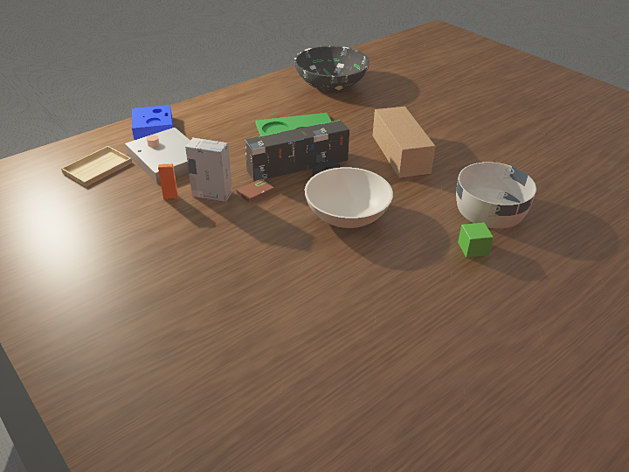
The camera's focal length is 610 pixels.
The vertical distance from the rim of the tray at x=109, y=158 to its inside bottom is 8 mm.
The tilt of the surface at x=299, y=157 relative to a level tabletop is 90 degrees.
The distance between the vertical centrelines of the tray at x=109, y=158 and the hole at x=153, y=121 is 144 mm.
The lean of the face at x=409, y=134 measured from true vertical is 90 degrees.
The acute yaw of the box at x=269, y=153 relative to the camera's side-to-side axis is 24 degrees.
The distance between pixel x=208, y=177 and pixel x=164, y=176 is 69 mm.
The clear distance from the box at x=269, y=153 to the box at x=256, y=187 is 6 mm.
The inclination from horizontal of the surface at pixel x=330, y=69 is 41 degrees.
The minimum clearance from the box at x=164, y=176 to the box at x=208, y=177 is 23 mm.
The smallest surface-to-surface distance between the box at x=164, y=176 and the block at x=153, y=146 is 40 mm.
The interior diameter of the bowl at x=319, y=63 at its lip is 152 mm.
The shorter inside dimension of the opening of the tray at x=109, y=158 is 63 mm.
